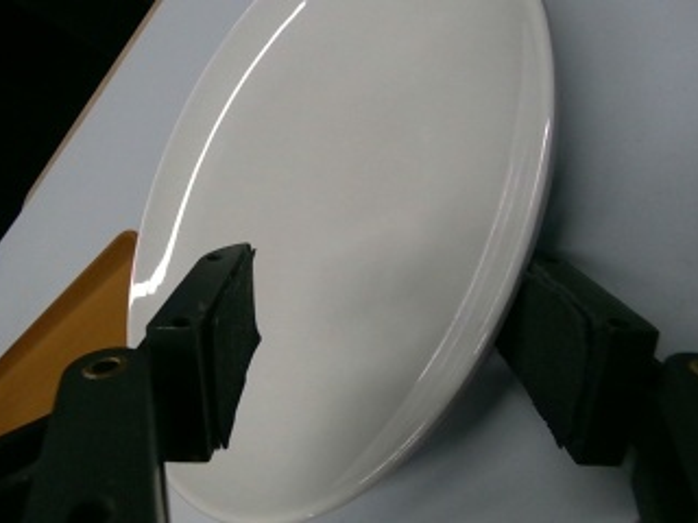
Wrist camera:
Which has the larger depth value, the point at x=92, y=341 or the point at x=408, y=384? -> the point at x=92, y=341
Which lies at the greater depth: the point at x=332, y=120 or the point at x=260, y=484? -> the point at x=332, y=120
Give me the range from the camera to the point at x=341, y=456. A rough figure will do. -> 10 centimeters
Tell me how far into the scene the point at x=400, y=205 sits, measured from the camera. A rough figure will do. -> 12 centimeters
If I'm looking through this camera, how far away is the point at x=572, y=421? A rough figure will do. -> 7 centimeters
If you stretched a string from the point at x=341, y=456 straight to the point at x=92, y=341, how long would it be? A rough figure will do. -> 24 centimeters
